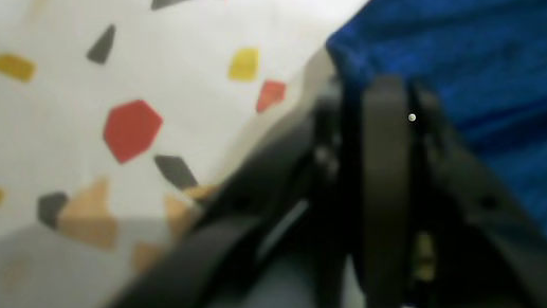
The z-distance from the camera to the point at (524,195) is 11.9 cm.
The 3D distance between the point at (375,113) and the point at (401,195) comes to 1.6 cm.
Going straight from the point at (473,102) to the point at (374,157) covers 4.0 cm.
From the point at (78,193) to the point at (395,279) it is 7.9 cm.
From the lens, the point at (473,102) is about 12.5 cm away.
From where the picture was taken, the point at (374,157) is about 9.9 cm away.
